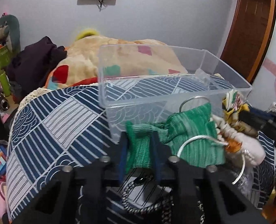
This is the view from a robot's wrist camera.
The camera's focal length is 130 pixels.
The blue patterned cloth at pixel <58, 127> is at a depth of 15.9 cm.
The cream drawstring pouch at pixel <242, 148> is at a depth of 9.1 cm.
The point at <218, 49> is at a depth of 170.6 cm.
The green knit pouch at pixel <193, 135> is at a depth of 10.3 cm.
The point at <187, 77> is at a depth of 28.7 cm.
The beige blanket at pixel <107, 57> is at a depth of 21.5 cm.
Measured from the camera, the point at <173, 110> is 12.4 cm away.
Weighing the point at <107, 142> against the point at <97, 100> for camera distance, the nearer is the point at <107, 142>.
